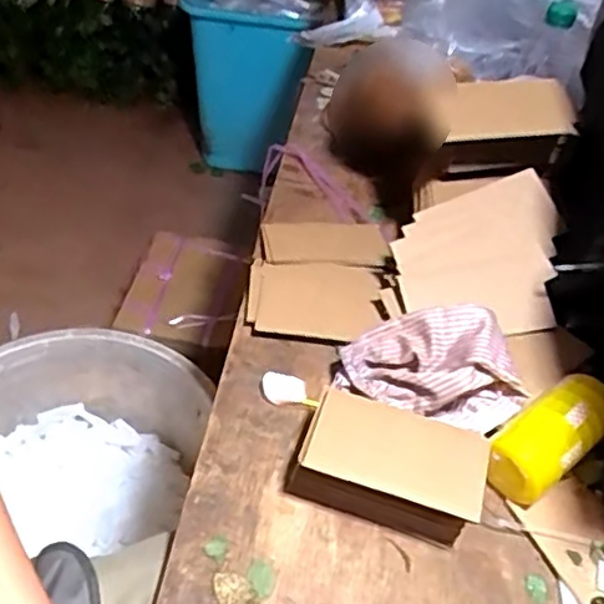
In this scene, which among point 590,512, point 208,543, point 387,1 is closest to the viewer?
point 208,543

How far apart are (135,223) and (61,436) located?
1062 millimetres

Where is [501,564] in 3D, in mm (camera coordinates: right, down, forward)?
(161, 214, 594)

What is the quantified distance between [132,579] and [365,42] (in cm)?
98.6

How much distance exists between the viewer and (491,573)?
0.589 metres

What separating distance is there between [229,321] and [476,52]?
0.688m

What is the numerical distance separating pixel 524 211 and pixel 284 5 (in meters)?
1.631

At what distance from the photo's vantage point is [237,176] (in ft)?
7.411

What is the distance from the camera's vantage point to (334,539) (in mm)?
589

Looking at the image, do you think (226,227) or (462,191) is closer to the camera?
(462,191)

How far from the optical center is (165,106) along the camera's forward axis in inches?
103.46

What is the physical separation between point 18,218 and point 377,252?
1.769 m

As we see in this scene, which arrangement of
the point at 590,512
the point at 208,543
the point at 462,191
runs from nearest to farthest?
the point at 208,543 → the point at 590,512 → the point at 462,191

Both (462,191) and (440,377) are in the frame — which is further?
(462,191)

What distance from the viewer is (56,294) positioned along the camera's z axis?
6.667 feet

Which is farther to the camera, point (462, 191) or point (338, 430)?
point (462, 191)

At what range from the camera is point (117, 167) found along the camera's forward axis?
2.478 meters

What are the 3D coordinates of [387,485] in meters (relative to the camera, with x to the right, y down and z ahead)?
(0.066, 0.143, 0.564)

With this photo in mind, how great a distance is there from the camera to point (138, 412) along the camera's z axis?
53.56 inches

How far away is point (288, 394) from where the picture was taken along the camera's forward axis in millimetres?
687

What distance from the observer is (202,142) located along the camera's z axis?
8.318 feet

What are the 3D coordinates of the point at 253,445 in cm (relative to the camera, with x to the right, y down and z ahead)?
(-4.4, 13.0, 64.5)

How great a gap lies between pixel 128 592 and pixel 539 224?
547mm
